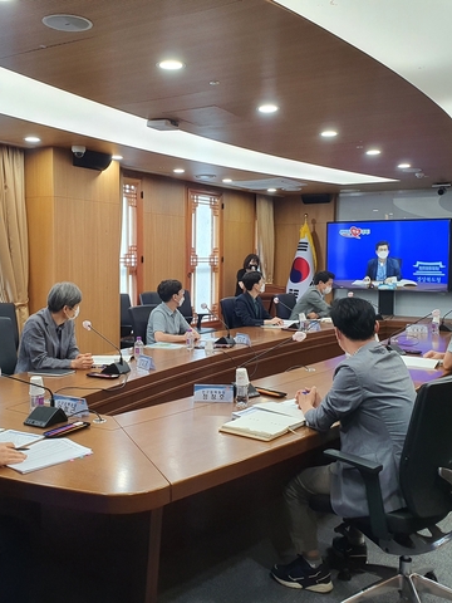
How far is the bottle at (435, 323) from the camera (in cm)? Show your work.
Opposite edges: (436, 309), (435, 335)
Real span parallel to the image plane ~ 25.5 cm
Span in pixels = sqrt((436 - 435)**2 + (335 - 309)**2) = 26 px
Focal length ~ 600 px
Depth = focal length * real span / span in pixels = 600 * 25.5 / 26 = 588.5 cm
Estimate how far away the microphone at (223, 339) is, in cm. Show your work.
Opposite edges: (205, 303), (223, 347)
Real span parallel to the image plane ~ 41.5 cm
Span in pixels = sqrt((223 - 205)**2 + (347 - 303)**2) = 48 px
Depth = focal length * real span / span in pixels = 600 * 41.5 / 48 = 518.8 cm
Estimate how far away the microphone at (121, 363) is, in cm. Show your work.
Opposite edges: (88, 320), (111, 375)
Real span parallel to the image plane ~ 40.8 cm
Span in pixels = sqrt((111 - 88)**2 + (375 - 320)**2) = 60 px
Depth = focal length * real span / span in pixels = 600 * 40.8 / 60 = 408.0 cm
